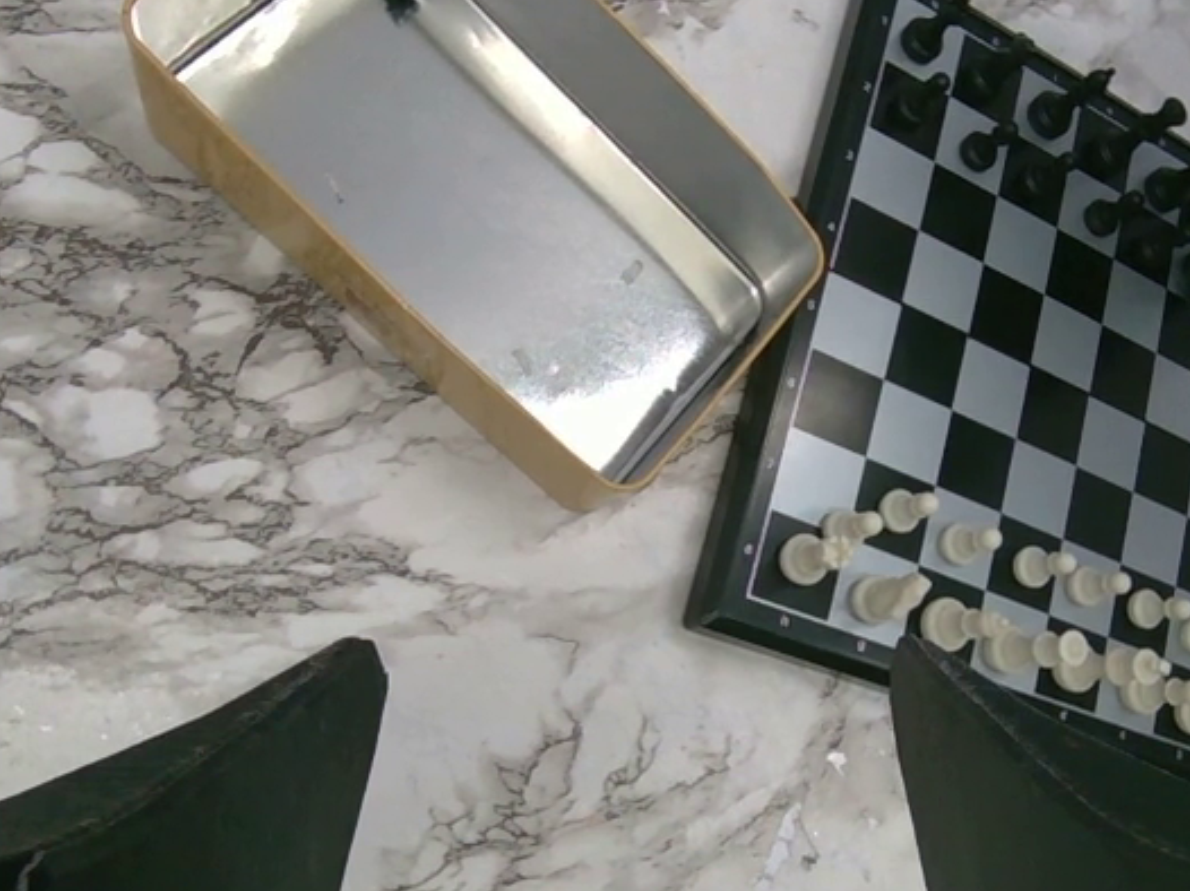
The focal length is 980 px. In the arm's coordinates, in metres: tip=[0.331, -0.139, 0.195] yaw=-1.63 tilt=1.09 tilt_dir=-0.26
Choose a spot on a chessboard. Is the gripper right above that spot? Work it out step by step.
Chessboard: pixel (1001, 376)
Spot straight below the gripper: (453, 689)
Gap right in the image ~ 0.207 m
Gap up in the image ~ 0.123 m
Image right, in the arm's axes = (cos(yaw), sin(yaw)) = (cos(-1.63), sin(-1.63)) = (-0.059, -0.998)
Image up, in the arm's axes = (-sin(yaw), cos(yaw)) = (0.998, -0.059)
Move = gap right * image right + gap up * image up = 0.207 * (-0.059, -0.998) + 0.123 * (0.998, -0.059) = (0.111, -0.214) m
Target = tip + move = (0.331, -0.139) + (0.111, -0.214) = (0.442, -0.353) m
Distance to move = sqrt(0.111**2 + (-0.214)**2) = 0.241 m
Lined up (within 0.02 m)? 0.241 >= 0.02, so no
